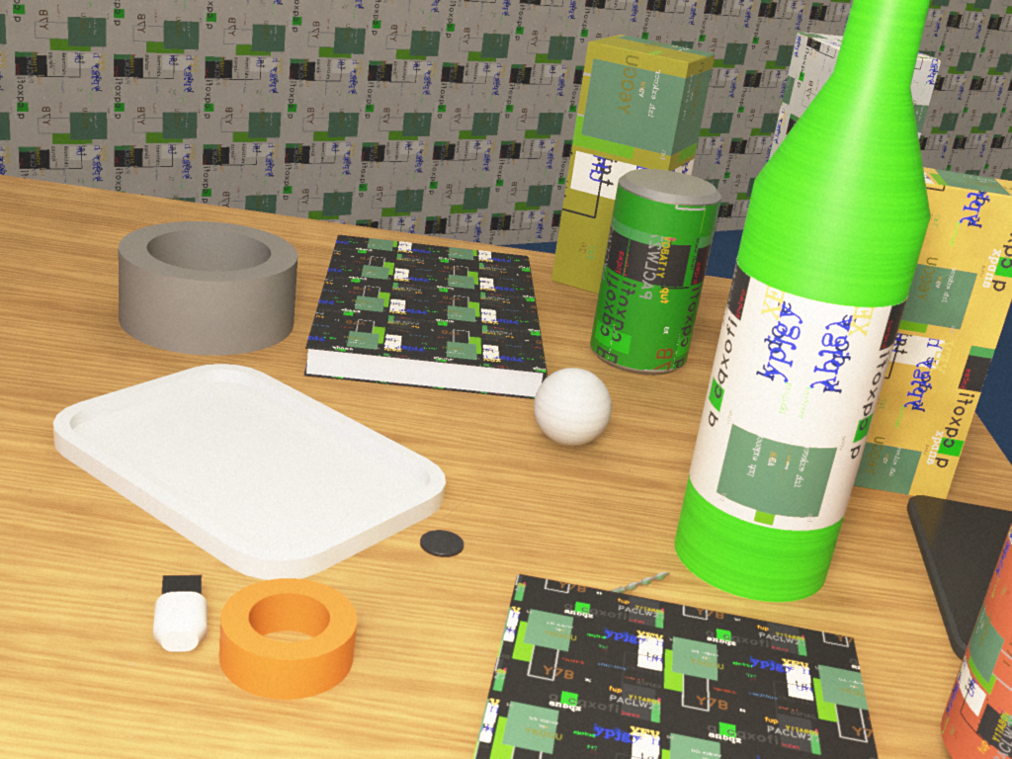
From the lens, the ball seen at (572, 406) is about 65.7 cm away.
Point (705, 30) is at a depth of 403.3 cm.
The coin seen at (442, 544) lies at roughly 57.0 cm from the camera.
Measured in 3D, the distance from the ball seen at (572, 406) to point (608, 371) is 13.4 cm.
In the comparison between point (963, 284) and the can seen at (653, 270), the closer to the camera is point (963, 284).
Compared with point (210, 321), the box seen at (624, 134) is farther from the lens by 14.4 cm.
Point (275, 425) is at a depth of 65.3 cm.
The distance separating the can seen at (653, 270) and the coin seen at (442, 544) is roughly 26.5 cm.
